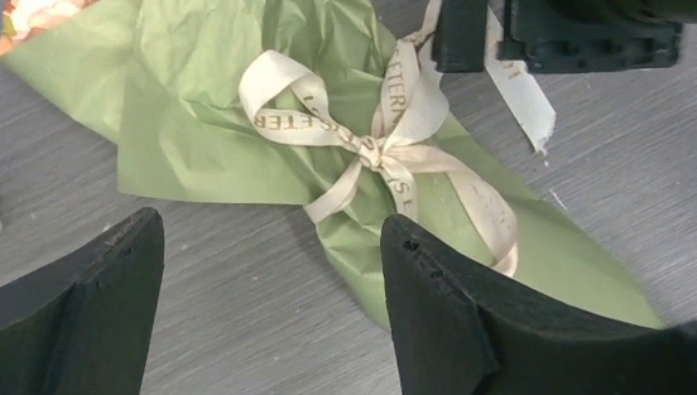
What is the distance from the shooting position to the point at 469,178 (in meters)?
0.30

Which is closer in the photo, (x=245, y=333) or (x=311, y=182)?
(x=311, y=182)

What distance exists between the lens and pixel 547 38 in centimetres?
24.9

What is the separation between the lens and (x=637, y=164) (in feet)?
1.25

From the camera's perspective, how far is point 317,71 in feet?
1.13

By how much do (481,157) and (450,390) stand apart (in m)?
0.29

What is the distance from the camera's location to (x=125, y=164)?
286 mm

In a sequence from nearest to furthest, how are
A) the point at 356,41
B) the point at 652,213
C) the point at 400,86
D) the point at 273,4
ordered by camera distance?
the point at 273,4
the point at 400,86
the point at 356,41
the point at 652,213

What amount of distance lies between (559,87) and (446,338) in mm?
333

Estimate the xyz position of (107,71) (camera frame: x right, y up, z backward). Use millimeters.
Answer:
(-150, 79, -321)

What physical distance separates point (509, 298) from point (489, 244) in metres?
0.21

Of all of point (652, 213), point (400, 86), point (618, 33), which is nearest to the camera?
point (618, 33)

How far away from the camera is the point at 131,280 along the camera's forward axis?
116 millimetres

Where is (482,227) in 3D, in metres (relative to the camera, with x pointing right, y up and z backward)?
(0.070, -0.015, -0.301)

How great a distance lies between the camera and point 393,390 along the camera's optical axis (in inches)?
14.11

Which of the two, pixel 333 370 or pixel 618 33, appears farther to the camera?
pixel 333 370

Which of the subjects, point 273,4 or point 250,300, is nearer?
point 273,4

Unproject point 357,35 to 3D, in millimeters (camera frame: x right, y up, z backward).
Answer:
(6, 105, -351)

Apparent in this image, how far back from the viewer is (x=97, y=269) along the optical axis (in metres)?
0.10

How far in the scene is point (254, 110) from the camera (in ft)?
0.91

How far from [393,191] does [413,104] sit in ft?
0.17

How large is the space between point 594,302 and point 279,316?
0.18 m

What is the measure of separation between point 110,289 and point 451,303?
62 mm
